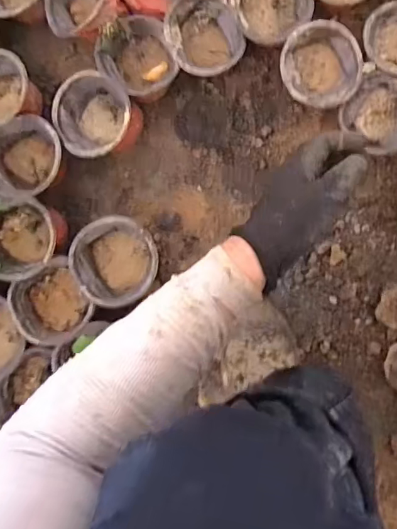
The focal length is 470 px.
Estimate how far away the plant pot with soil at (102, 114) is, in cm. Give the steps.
Endpoints: (51, 116), (142, 116)
Actual size ≈ 11.4 cm
Size in pixels = 142 - 51 = 91 px
Depth = focal length · actual size / size in pixels = 470 · 11.4 / 91 = 58.9 cm
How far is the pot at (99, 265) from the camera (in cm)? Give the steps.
Endpoints: (113, 215), (113, 310)
Actual size ≈ 11.5 cm
Size in pixels = 310 - 215 = 95 px
Depth = focal length · actual size / size in pixels = 470 · 11.5 / 95 = 56.9 cm
